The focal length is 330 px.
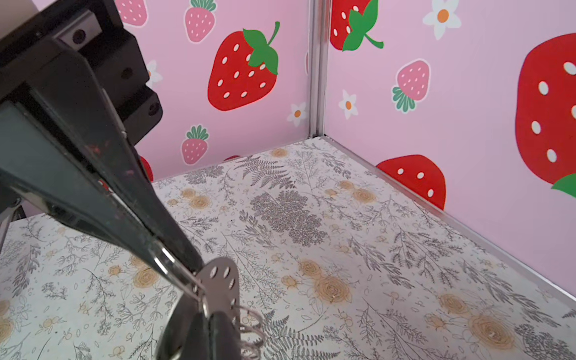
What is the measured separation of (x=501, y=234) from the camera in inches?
23.41

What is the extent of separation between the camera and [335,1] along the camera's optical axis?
73.6cm

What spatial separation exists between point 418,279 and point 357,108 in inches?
14.90

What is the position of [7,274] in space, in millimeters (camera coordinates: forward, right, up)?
(463, -446, -146)

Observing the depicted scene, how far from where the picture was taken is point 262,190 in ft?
2.191

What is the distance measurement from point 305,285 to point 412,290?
135 mm

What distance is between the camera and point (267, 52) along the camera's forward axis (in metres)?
0.759

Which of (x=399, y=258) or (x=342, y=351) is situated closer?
(x=342, y=351)

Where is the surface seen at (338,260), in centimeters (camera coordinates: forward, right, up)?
(53.4, 6.7, -10.8)

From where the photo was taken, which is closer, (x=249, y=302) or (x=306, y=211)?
(x=249, y=302)

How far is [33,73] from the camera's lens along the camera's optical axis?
0.302 ft

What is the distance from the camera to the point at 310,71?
0.822 meters

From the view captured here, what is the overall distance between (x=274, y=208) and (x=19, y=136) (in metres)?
0.546

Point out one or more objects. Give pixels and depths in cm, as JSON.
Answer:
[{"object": "plate", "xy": [221, 273], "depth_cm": 10.8}]

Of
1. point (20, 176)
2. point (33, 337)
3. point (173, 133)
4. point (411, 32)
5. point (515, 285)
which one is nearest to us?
point (20, 176)

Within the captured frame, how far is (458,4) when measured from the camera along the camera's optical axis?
53.9 cm

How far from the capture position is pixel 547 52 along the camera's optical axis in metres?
0.475

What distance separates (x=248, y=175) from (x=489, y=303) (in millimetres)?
417
